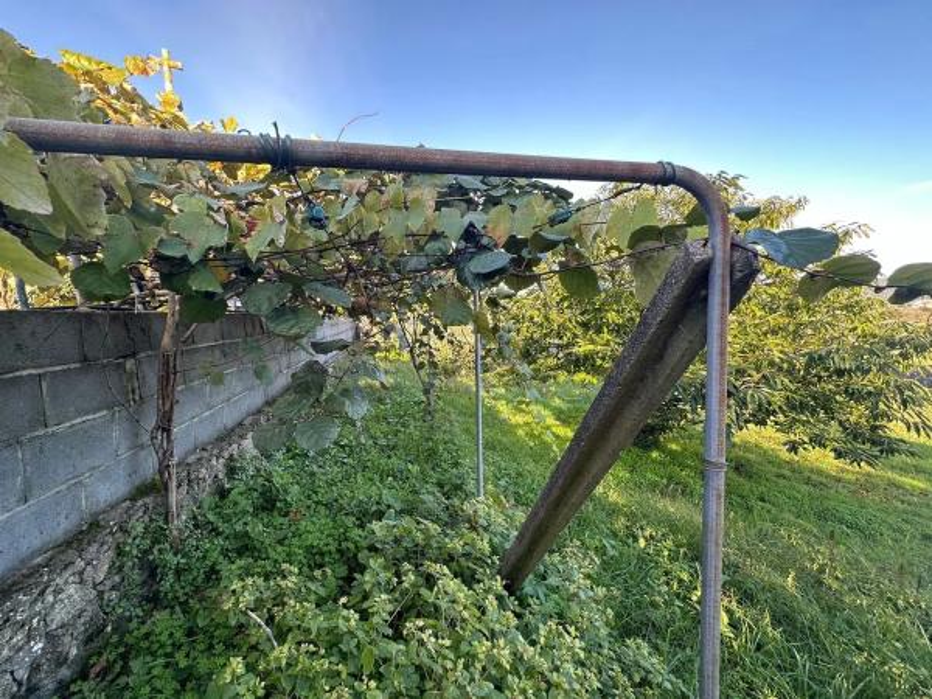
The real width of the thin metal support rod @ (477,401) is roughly 0.024 m.
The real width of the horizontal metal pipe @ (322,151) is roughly 0.036 m.
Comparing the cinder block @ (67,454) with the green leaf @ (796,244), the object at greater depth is the cinder block.
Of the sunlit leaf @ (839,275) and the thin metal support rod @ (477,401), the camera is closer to the sunlit leaf.
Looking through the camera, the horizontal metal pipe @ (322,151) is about 0.833 m away.
